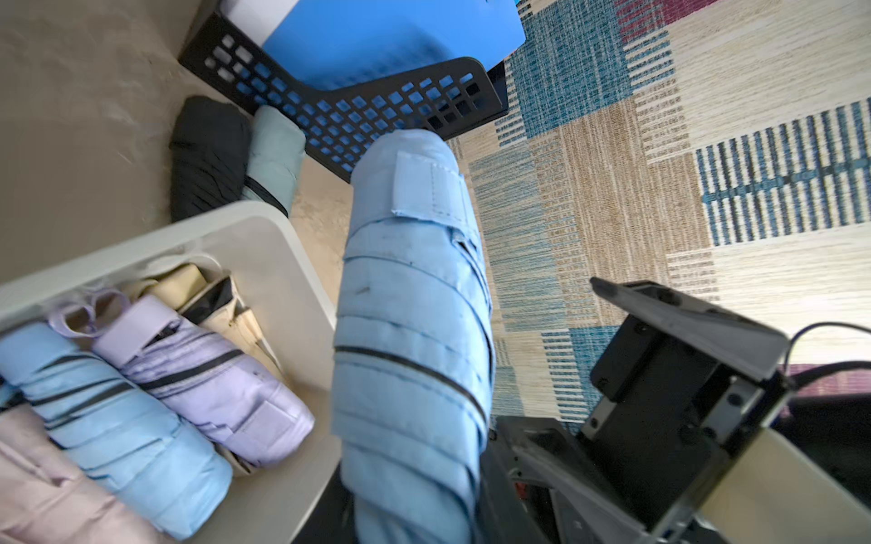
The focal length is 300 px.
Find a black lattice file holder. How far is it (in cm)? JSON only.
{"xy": [446, 97], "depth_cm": 35.9}
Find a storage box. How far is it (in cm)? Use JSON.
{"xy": [240, 239], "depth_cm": 24.3}
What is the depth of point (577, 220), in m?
0.623
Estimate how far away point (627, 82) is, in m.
0.547
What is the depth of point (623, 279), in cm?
59.5
